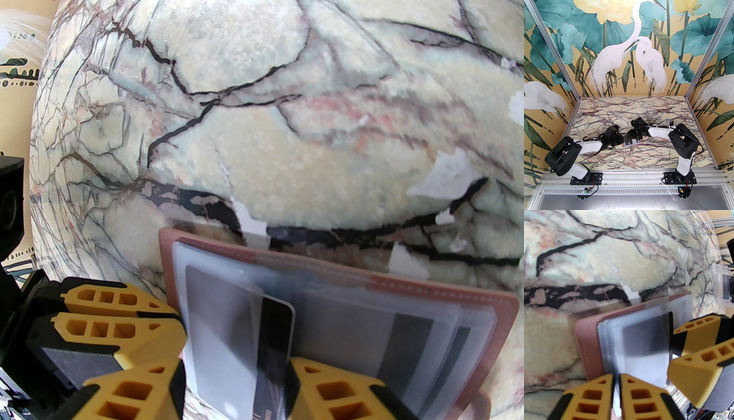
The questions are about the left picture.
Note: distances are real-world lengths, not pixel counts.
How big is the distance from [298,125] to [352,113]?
2.0 centimetres

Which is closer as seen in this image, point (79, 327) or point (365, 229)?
point (365, 229)

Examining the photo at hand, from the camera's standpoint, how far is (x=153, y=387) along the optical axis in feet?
0.21

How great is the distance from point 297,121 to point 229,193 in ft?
0.14

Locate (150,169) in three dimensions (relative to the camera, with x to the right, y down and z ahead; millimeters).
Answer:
(-50, -25, 150)

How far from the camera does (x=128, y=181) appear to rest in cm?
16.7

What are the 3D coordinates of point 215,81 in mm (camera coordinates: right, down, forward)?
(-10, -59, 114)

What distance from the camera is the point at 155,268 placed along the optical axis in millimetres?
160

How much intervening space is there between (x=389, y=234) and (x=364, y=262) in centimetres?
1.3

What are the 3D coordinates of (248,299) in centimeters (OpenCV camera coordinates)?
(0.5, 3.5, 10.8)

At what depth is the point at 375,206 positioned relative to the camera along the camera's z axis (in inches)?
3.22

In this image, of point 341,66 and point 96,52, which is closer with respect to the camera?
point 341,66

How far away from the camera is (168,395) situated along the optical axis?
0.206 feet

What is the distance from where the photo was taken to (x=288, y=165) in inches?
3.91

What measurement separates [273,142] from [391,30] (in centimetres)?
6.4

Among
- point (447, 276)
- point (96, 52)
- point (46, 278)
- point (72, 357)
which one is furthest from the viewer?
point (96, 52)

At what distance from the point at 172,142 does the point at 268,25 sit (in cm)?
7.5

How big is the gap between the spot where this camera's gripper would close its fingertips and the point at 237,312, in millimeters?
24

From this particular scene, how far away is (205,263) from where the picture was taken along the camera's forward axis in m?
0.12

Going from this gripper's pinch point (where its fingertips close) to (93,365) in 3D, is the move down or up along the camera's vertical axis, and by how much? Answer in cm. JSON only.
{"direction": "down", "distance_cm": 1.9}

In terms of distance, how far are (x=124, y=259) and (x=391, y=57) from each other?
0.19 metres

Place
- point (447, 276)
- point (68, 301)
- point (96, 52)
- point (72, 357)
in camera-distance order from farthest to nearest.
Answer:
point (96, 52) > point (68, 301) > point (72, 357) > point (447, 276)

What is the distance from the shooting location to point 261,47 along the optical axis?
98mm

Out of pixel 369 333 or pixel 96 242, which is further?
pixel 96 242

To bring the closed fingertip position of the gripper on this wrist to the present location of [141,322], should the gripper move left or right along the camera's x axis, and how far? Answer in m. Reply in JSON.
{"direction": "left", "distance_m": 0.049}

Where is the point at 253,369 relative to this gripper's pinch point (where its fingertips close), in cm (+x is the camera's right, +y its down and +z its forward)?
(0.5, 2.3, 2.1)

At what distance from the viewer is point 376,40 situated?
0.07 meters
